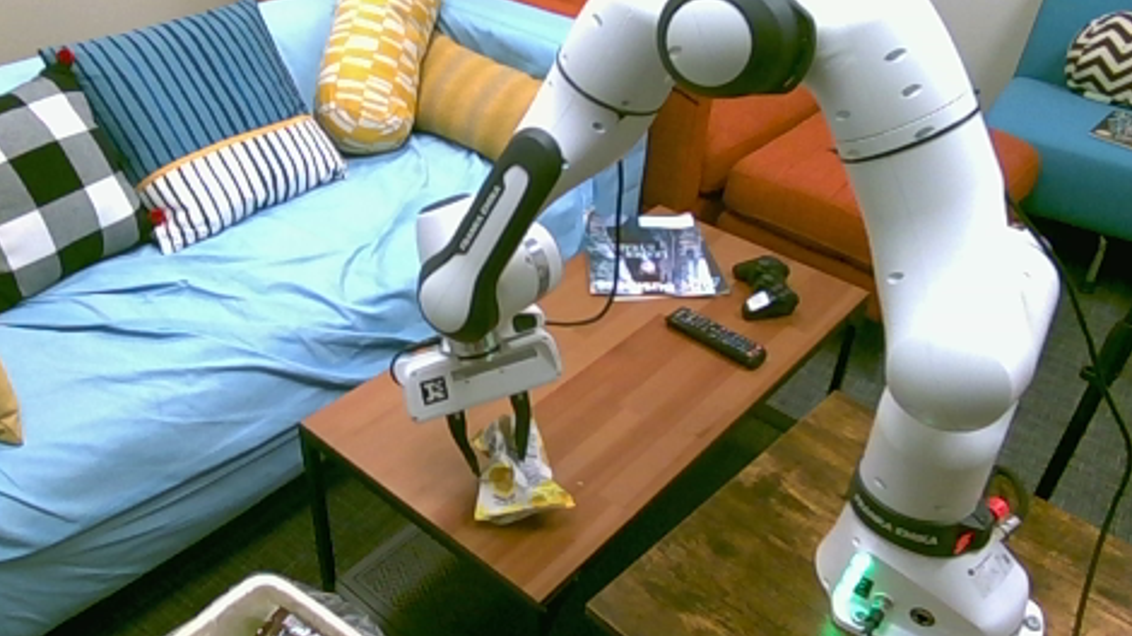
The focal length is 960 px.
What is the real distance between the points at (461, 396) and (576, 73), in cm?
44.4
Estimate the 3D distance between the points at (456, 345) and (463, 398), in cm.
7.5
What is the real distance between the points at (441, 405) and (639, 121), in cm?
44.0
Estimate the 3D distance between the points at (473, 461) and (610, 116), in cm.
50.1
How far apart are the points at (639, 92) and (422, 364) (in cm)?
43.6
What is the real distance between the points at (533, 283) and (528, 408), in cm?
22.7
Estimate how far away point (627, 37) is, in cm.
83.0
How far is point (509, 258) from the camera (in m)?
0.945
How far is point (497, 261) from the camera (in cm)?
94.3
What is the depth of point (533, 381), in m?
1.182
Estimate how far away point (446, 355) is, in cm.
114.4
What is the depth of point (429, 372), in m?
1.140
